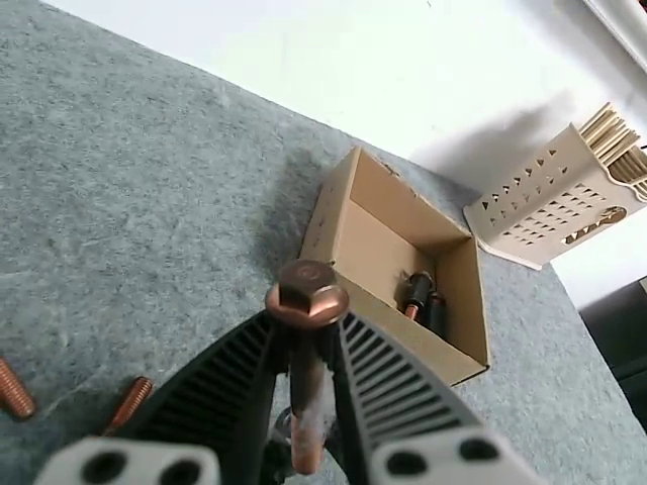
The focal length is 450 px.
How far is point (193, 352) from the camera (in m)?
0.255
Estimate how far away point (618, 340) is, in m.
1.167
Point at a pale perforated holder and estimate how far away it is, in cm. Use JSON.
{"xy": [560, 197], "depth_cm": 49.4}
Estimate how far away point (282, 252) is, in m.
0.344
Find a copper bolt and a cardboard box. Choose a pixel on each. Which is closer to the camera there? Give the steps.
Copper bolt: pixel (16, 398), depth ~ 18.9 cm
Cardboard box: pixel (378, 232), depth ~ 43.5 cm
Comparison: 18.9 < 43.5
Answer: copper bolt
